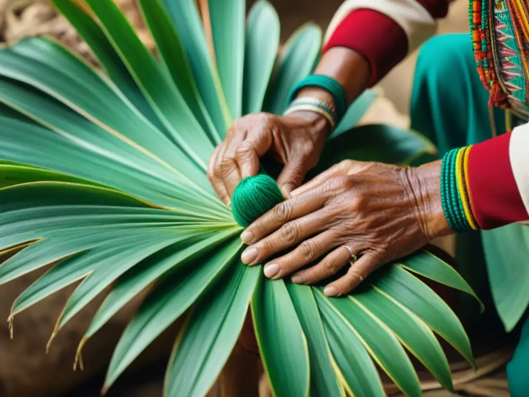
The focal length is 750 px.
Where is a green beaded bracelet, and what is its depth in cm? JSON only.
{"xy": [452, 194], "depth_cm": 63.9}
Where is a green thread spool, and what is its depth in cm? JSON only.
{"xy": [254, 198], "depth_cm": 62.3}
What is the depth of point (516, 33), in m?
0.675
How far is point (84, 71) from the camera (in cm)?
74.9
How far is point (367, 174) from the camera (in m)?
0.666
